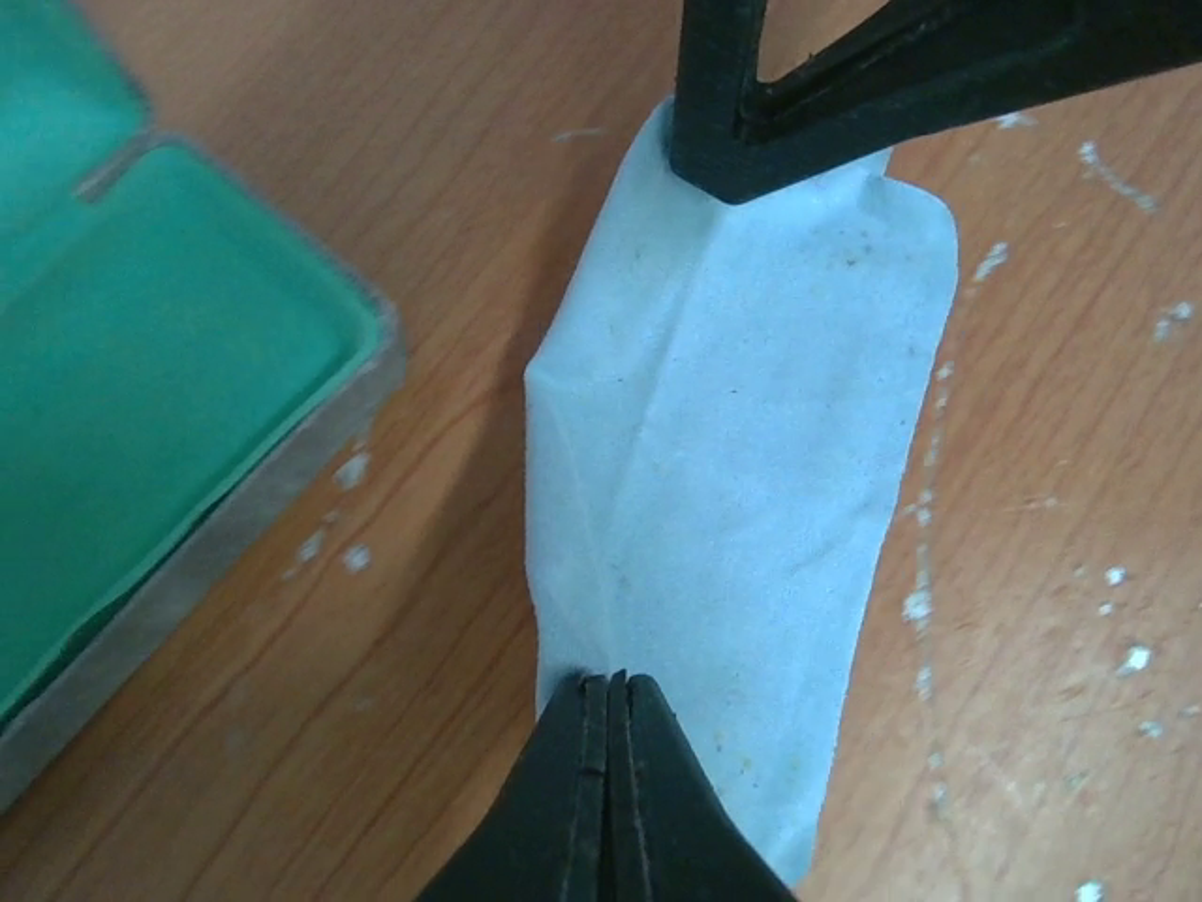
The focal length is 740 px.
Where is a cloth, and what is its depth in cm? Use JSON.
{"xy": [727, 376], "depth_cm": 13.9}
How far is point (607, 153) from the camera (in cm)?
15.6
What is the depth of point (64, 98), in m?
0.125
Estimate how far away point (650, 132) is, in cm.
13.0
